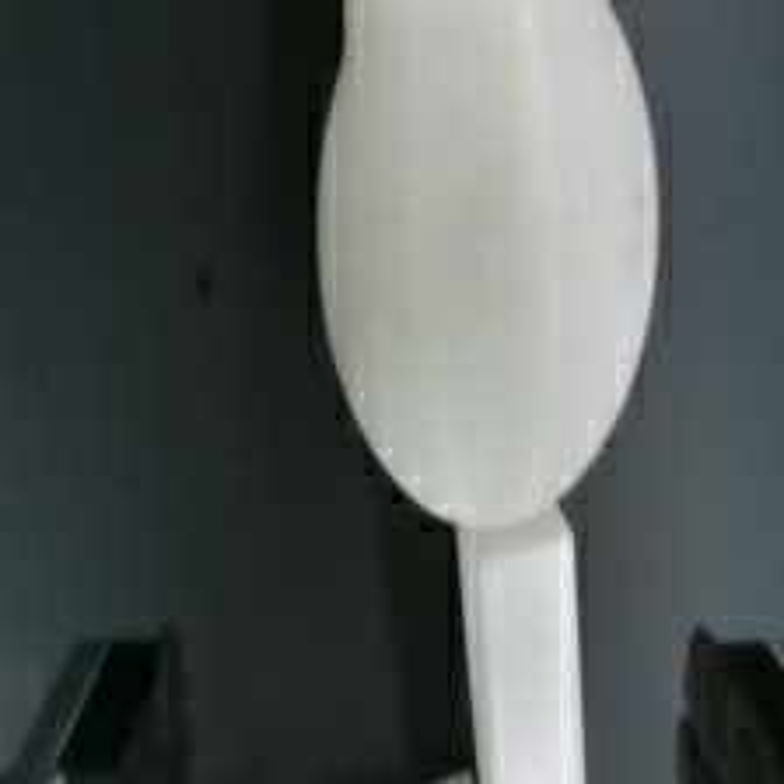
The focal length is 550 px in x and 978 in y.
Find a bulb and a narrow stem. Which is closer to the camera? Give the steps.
Bulb: at (474, 264), depth ≈ 8.8 cm
Narrow stem: at (526, 649), depth ≈ 11.9 cm
Compare the depths: 8.8 < 11.9
Closer: bulb
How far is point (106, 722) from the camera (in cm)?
6.8
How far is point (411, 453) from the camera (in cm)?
9.6
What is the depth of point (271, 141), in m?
0.125
